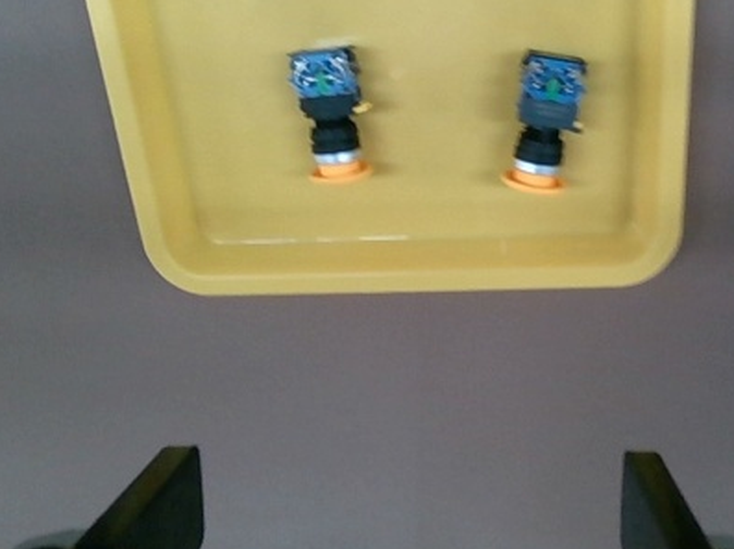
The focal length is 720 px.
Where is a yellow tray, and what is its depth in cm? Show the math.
Location: (668, 37)
Edges: (100, 57), (691, 44)
Span in pixels = √((691 − 100)² + (57 − 44)²) = 591 px
Physical span ≈ 33.4 cm
Distance from the camera = focal length × physical span / span in pixels = 720 × 33.4 / 591 = 40.7 cm
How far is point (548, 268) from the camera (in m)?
0.444
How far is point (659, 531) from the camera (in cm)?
12.1
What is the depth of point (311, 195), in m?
0.463
